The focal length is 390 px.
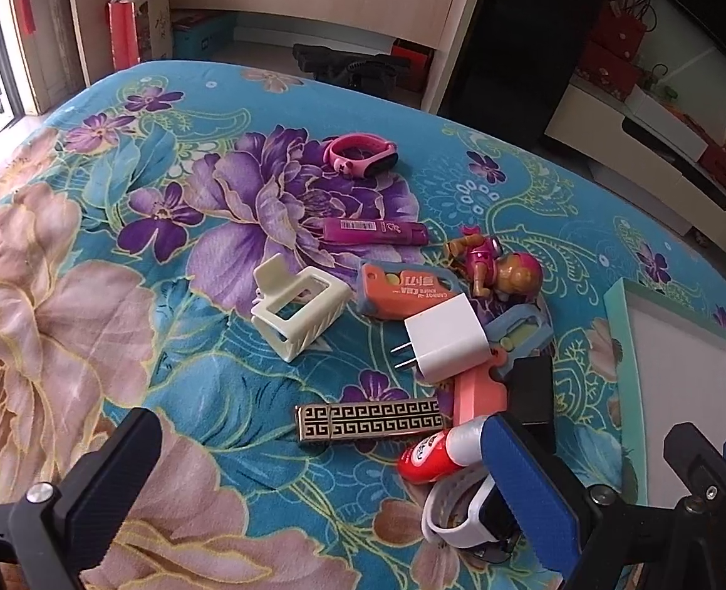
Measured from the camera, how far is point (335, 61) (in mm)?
1083

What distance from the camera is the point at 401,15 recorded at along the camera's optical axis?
1.113 metres

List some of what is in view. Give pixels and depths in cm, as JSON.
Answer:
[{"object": "flowered blanket", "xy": [17, 309], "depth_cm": 18.2}]

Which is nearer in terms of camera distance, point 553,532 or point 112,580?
point 553,532

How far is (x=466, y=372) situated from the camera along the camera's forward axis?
0.749 feet

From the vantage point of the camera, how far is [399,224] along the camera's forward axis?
0.293m

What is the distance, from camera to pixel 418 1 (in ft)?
3.459

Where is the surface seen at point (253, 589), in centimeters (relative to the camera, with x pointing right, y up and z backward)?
(-5.0, -14.7, -14.5)

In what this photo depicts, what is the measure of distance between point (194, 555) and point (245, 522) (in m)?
0.034

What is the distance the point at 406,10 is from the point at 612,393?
4.486 feet

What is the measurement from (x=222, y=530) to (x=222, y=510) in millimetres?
11

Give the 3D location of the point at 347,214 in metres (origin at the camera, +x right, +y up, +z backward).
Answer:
(-0.012, 0.064, -0.302)

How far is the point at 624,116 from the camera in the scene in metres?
1.059

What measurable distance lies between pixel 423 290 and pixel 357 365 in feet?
0.214

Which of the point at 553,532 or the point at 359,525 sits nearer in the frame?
the point at 553,532

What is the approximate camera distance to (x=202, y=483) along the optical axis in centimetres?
16.9

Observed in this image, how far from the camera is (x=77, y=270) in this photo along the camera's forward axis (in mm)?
212

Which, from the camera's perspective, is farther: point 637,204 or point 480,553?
point 637,204
